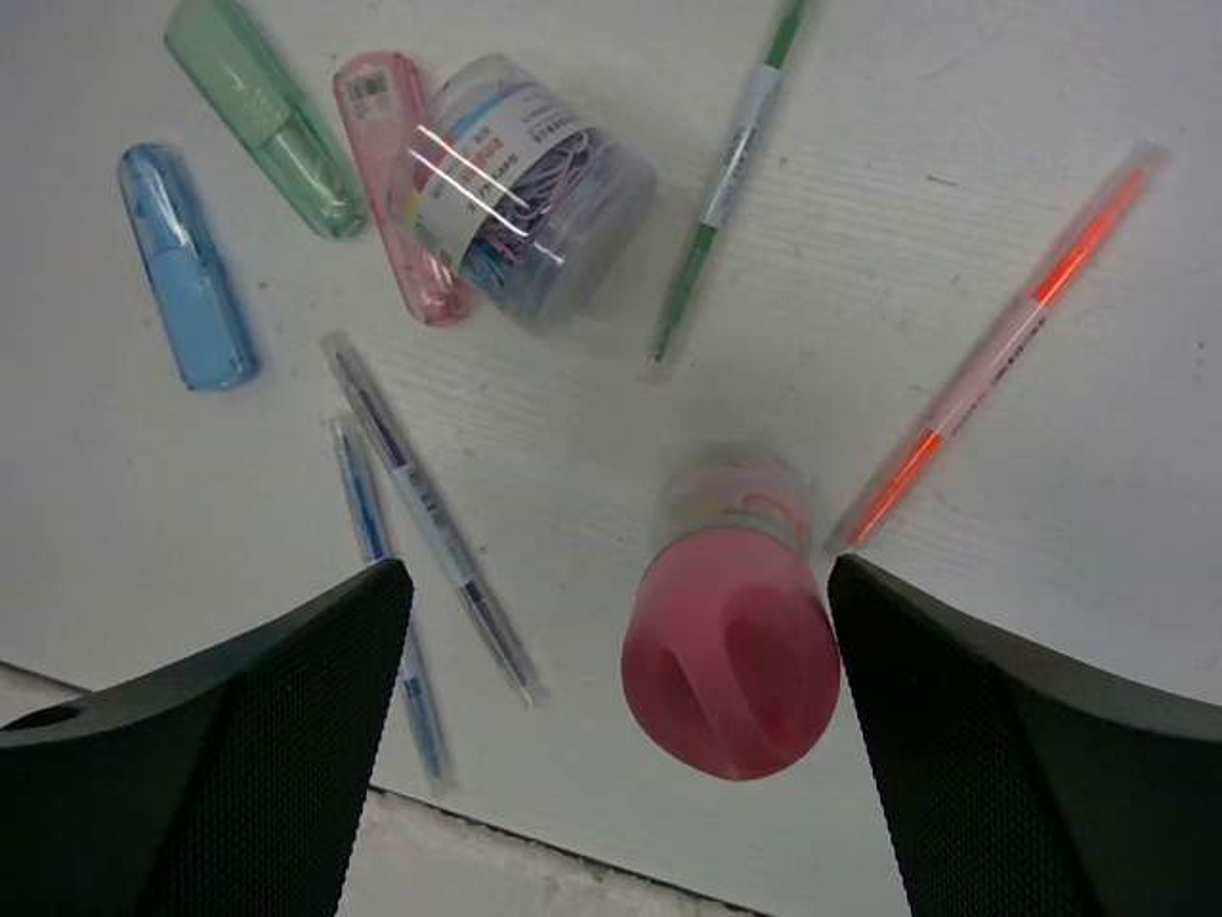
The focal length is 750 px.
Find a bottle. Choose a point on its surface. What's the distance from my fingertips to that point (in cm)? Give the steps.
Where the fingertips would meet: at (619, 561), depth: about 14.9 cm
Bottle: at (732, 660), depth: about 13.4 cm
Ahead = object depth - fingertip depth = 13.4 - 14.9 = -1.5 cm
Right of the fingertips: about 2.0 cm
Down from the fingertips: about 1.6 cm
Straight-line distance = sqrt(ahead^2 + right^2 + down^2) = sqrt((-1.5)^2 + 2.0^2 + 1.6^2) = 3.0 cm
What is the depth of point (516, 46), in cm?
23.5
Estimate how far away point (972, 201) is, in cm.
22.5
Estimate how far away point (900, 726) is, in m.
0.115
